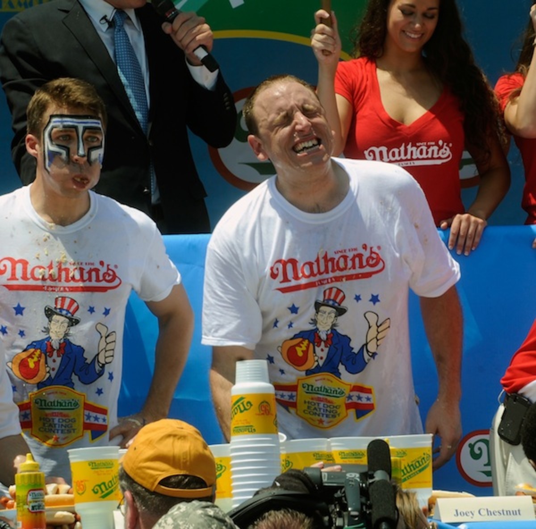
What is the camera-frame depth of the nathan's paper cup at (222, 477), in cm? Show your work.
Edges: (219, 444), (224, 511)
Actual span across the view ≈ 18.5 cm
Apparent span = √((224 - 219)² + (511 - 444)²) = 67 px
Focal length ≈ 2850 px
Depth = focal length · actual span / apparent span = 2850 · 18.5 / 67 = 786.9 cm
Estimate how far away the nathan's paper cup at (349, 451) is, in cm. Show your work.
Edges: (329, 439), (375, 439)
Actual span across the view ≈ 13.0 cm
Apparent span = 375 - 329 = 46 px
Depth = focal length · actual span / apparent span = 2850 · 13.0 / 46 = 805.4 cm
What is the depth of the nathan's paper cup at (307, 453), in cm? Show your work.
Edges: (280, 455), (330, 449)
Actual span across the view ≈ 14.3 cm
Apparent span = √((330 - 280)² + (455 - 449)²) = 50 px
Depth = focal length · actual span / apparent span = 2850 · 14.3 / 50 = 815.1 cm
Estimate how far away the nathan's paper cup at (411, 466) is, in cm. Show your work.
Edges: (421, 434), (421, 507)
Actual span across the view ≈ 20.4 cm
Apparent span = 507 - 434 = 73 px
Depth = focal length · actual span / apparent span = 2850 · 20.4 / 73 = 796.4 cm
